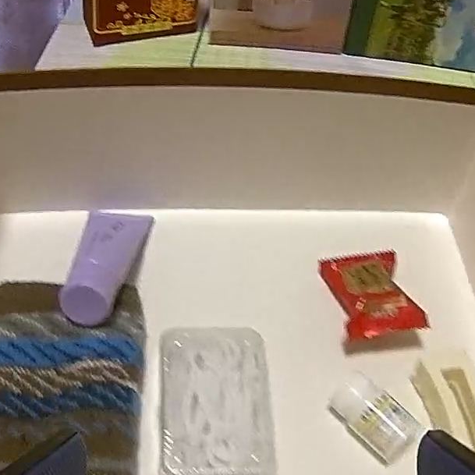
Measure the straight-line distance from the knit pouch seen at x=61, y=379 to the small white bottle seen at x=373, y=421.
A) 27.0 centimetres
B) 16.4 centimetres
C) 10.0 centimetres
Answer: B
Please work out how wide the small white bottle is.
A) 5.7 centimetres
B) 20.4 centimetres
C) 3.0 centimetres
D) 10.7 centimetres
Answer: C
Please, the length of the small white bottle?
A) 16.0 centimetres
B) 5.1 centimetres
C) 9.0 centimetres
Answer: B
